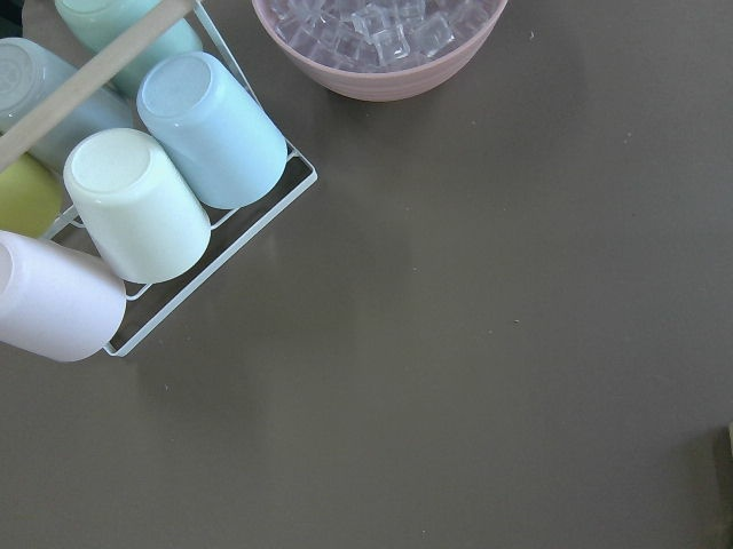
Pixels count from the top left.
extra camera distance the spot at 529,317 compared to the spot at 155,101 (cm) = 10.7
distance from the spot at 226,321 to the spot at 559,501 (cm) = 29.1
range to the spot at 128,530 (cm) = 41.2
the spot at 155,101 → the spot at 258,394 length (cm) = 23.0
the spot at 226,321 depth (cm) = 43.9
